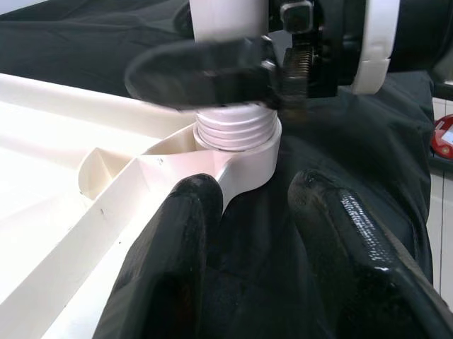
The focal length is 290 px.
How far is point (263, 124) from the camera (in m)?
0.158
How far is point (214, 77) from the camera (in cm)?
10.0
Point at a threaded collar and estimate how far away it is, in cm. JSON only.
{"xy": [237, 130], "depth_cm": 15.4}
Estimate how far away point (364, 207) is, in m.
0.067
